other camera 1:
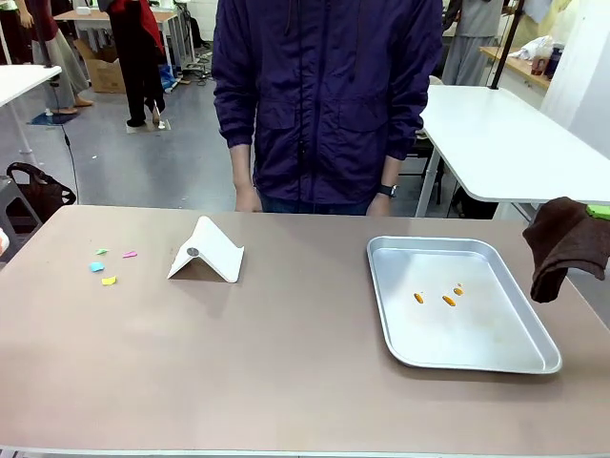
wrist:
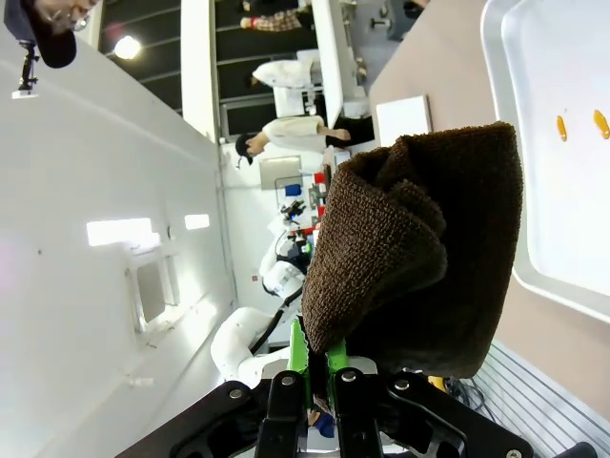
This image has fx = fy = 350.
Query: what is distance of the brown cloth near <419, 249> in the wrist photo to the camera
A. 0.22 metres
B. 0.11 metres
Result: B.
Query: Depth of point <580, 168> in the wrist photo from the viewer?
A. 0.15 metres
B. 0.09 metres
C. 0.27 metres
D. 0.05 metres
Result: C.
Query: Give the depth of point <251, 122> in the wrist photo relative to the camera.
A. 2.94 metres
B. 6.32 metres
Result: B.
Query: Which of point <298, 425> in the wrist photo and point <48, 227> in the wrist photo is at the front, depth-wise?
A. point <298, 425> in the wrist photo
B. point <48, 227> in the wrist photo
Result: A.
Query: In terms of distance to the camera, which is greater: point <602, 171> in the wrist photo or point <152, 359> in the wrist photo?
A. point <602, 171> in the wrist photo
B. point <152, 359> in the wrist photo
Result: B.
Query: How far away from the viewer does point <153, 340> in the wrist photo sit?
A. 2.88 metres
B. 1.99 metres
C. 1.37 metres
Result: A.
